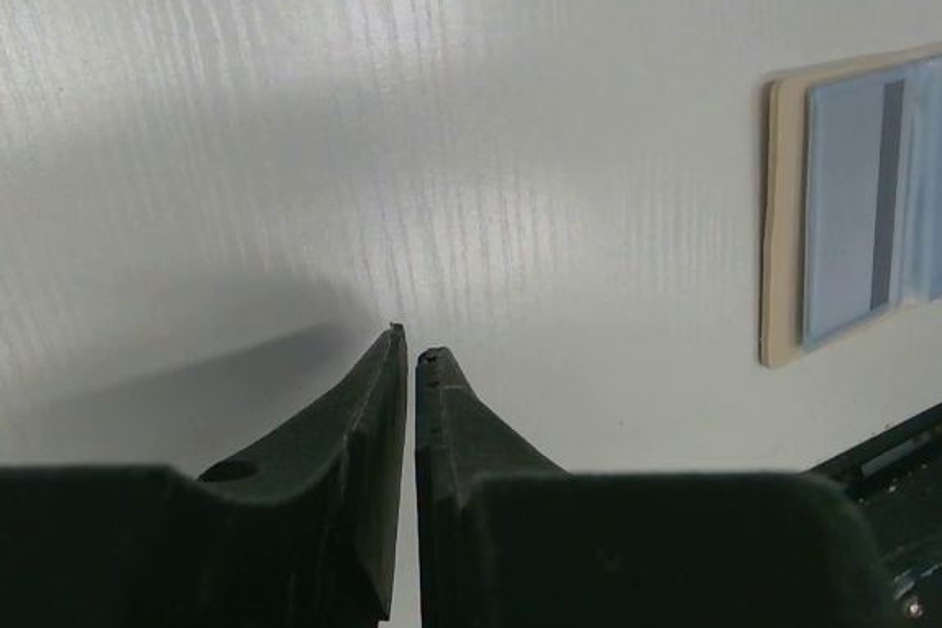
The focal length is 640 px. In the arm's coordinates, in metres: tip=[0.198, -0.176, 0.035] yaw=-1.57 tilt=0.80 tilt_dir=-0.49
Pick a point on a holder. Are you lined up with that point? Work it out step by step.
Holder: at (781, 207)
Spot straight below the gripper: (396, 350)
Offset right in the picture ≈ 0.144 m
Offset up in the picture ≈ 0.029 m
Picture right, in the arm's axes = (cos(yaw), sin(yaw)) = (cos(-1.57), sin(-1.57)) = (0.001, -1.000)
Picture up, in the arm's axes = (-sin(yaw), cos(yaw)) = (1.000, 0.001)
Move = offset right * picture right + offset up * picture up = 0.144 * (0.001, -1.000) + 0.029 * (1.000, 0.001) = (0.029, -0.144) m
Goal = tip + move = (0.198, -0.176) + (0.029, -0.144) = (0.227, -0.320) m
Distance to move = sqrt(0.029^2 + (-0.144)^2) = 0.147 m
Lined up (within 0.02 m)? 0.147 >= 0.02, so no
